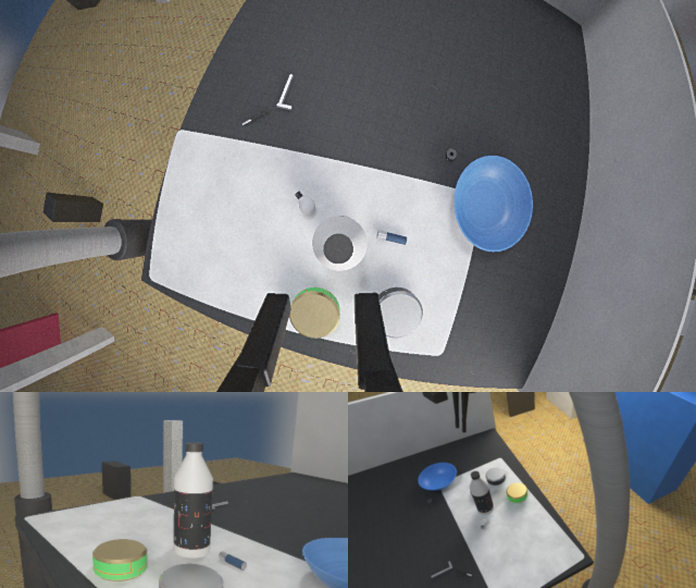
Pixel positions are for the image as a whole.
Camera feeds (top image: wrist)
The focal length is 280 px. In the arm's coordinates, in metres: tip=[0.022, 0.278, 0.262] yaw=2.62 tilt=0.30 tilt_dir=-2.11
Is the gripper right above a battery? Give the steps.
Battery: pixel (391, 237)
Spot straight below the gripper: (336, 248)
Error right in the image ≈ 0.085 m
Error up in the image ≈ -0.007 m, ignoring height (the point only appears above the landing spot because of the viewpoint)
Image right, in the arm's axes = (cos(yaw), sin(yaw)) = (cos(2.62), sin(2.62)) = (-0.867, 0.498)
Image up, in the arm's axes = (-sin(yaw), cos(yaw)) = (-0.498, -0.867)
Move = error right · image right + error up · image up = 0.085 · (-0.867, 0.498) + (-0.007) · (-0.498, -0.867) = (-0.070, 0.048) m
Target = tip + move = (0.022, 0.278) + (-0.070, 0.048) = (-0.048, 0.326) m
Length of the move = √((-0.070)² + 0.048²) = 0.085 m
Lined up (within 0.02 m)? 0.085 ≥ 0.02, so no
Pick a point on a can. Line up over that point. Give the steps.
Can: pixel (314, 312)
Spot straight below the gripper: (336, 248)
Error right in the image ≈ -0.045 m
Error up in the image ≈ -0.125 m
Image right, in the arm's axes = (cos(yaw), sin(yaw)) = (cos(2.62), sin(2.62)) = (-0.867, 0.498)
Image up, in the arm's axes = (-sin(yaw), cos(yaw)) = (-0.498, -0.867)
Move = error right · image right + error up · image up = -0.045 · (-0.867, 0.498) + (-0.125) · (-0.498, -0.867) = (0.101, 0.086) m
Target = tip + move = (0.022, 0.278) + (0.101, 0.086) = (0.123, 0.364) m
Length of the move = √(0.101² + 0.086²) = 0.133 m
Lined up before the move (within 0.02 m)? 0.133 ≥ 0.02, so no
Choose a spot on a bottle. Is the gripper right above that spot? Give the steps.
Bottle: pixel (339, 243)
Spot straight below the gripper: (336, 248)
Error right in the image ≈ 0.003 m
Error up in the image ≈ 0.005 m
Image right, in the arm's axes = (cos(yaw), sin(yaw)) = (cos(2.62), sin(2.62)) = (-0.867, 0.498)
Image up, in the arm's axes = (-sin(yaw), cos(yaw)) = (-0.498, -0.867)
Move = error right · image right + error up · image up = 0.003 · (-0.867, 0.498) + 0.005 · (-0.498, -0.867) = (-0.005, -0.003) m
Target = tip + move = (0.022, 0.278) + (-0.005, -0.003) = (0.017, 0.275) m
Length of the move = √((-0.005)² + (-0.003)²) = 0.006 m
Lined up (within 0.02 m)? 0.006 < 0.02, so yes
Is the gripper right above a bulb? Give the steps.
Bulb: pixel (305, 203)
Spot straight below the gripper: (336, 248)
Error right in the image ≈ -0.055 m
Error up in the image ≈ 0.054 m
Image right, in the arm's axes = (cos(yaw), sin(yaw)) = (cos(2.62), sin(2.62)) = (-0.867, 0.498)
Image up, in the arm's axes = (-sin(yaw), cos(yaw)) = (-0.498, -0.867)
Move = error right · image right + error up · image up = -0.055 · (-0.867, 0.498) + 0.054 · (-0.498, -0.867) = (0.021, -0.074) m
Target = tip + move = (0.022, 0.278) + (0.021, -0.074) = (0.043, 0.204) m
Length of the move = √(0.021² + (-0.074)²) = 0.077 m
Lined up (within 0.02 m)? 0.077 ≥ 0.02, so no
